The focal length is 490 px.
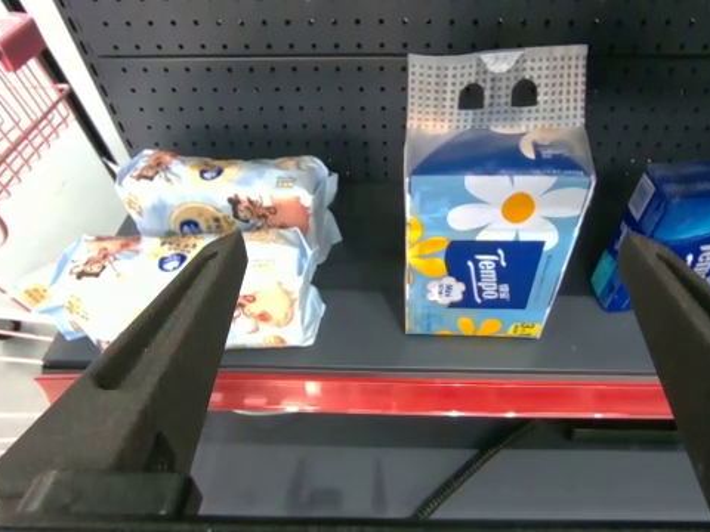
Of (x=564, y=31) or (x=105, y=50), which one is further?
(x=105, y=50)

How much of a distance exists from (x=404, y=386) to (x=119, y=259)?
27.8 centimetres

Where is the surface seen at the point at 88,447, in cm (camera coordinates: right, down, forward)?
(-3.7, 2.6, 7.1)

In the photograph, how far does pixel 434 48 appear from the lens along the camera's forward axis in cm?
51.6

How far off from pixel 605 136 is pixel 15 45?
2.150ft

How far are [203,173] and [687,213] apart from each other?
454 millimetres

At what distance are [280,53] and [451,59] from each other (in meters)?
0.272

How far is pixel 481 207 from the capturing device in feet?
1.159

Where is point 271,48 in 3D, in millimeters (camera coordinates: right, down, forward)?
(-90, -238, 536)

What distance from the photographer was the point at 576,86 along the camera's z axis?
13.49 inches

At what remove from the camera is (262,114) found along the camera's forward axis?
59.4 cm

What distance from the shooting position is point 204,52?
1.795 ft

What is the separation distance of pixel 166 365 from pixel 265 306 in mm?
346

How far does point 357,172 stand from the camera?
0.635m

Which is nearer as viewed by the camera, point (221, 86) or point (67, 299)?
point (67, 299)

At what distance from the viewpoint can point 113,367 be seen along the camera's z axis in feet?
0.284

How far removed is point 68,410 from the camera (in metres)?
0.077

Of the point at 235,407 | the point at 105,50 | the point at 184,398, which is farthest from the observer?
the point at 105,50

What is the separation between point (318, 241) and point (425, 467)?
0.450m

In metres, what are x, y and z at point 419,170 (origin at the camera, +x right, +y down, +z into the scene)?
(0.046, -0.067, 0.339)

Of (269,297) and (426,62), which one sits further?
(269,297)

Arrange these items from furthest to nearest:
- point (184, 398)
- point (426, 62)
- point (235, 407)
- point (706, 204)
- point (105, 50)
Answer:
1. point (105, 50)
2. point (235, 407)
3. point (706, 204)
4. point (426, 62)
5. point (184, 398)

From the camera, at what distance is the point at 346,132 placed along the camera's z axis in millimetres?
600
